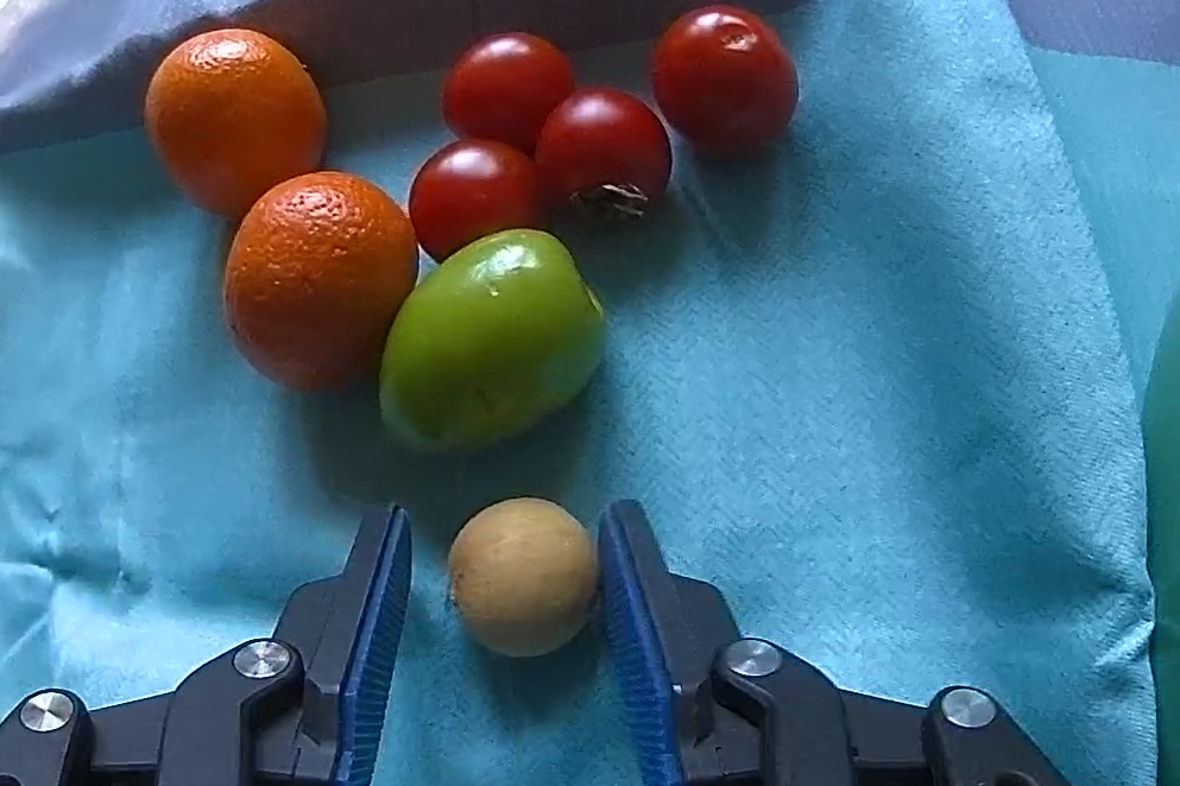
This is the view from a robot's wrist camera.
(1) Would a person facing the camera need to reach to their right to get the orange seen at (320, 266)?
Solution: yes
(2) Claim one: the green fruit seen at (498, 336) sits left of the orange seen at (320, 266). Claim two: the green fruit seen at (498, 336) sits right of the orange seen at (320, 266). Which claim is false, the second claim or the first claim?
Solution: the first claim
